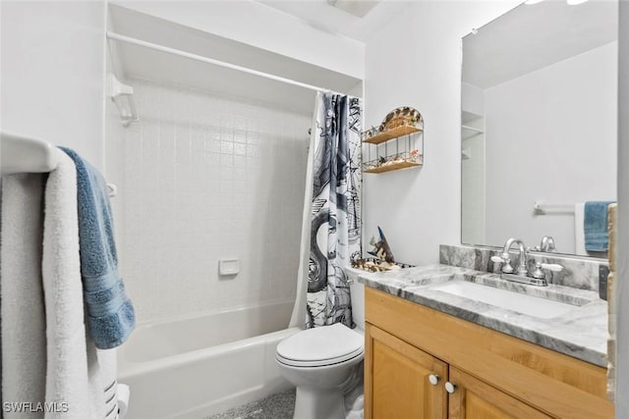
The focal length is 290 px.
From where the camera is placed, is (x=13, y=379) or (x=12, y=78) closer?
(x=13, y=379)

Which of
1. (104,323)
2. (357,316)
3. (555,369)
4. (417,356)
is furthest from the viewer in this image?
(357,316)

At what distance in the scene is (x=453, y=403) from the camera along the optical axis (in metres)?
0.87

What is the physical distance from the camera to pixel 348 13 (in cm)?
179

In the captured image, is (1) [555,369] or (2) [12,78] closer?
(2) [12,78]

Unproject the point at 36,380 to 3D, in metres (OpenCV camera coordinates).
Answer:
(-0.38, 0.23, 0.39)

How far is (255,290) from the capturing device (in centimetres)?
247

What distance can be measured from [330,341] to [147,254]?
4.84 feet

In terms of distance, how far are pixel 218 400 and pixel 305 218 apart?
1.14 m

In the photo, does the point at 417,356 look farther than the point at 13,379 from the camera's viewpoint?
Yes

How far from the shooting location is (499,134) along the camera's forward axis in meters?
1.34

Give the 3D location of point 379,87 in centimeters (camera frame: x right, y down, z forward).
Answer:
(45, -84, 199)

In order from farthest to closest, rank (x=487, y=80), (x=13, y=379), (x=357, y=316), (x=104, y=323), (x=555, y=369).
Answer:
1. (x=357, y=316)
2. (x=487, y=80)
3. (x=555, y=369)
4. (x=104, y=323)
5. (x=13, y=379)

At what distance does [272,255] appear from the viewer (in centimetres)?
256

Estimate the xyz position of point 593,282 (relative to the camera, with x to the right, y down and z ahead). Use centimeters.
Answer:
(97, 25, 101)

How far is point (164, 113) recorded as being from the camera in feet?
7.04

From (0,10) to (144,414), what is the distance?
65.1 inches

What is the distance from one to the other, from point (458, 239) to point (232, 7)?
1.82 metres

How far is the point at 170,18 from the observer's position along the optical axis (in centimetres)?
152

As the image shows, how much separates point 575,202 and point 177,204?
2312 mm

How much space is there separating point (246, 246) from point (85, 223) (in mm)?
2027

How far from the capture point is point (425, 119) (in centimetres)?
166

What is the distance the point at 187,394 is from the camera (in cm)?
148
